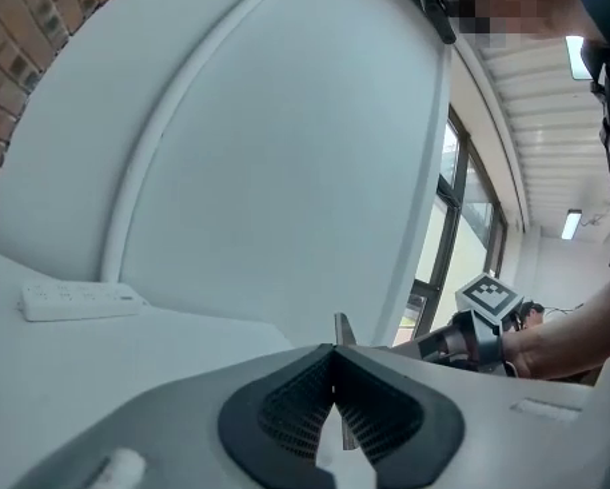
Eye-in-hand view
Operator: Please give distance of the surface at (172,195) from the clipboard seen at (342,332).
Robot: Around 0.441 meters, point to point.
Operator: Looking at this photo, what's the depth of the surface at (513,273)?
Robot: Around 2.530 meters.
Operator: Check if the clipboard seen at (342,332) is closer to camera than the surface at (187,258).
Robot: Yes.
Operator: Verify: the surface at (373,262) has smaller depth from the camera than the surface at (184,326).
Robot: No.
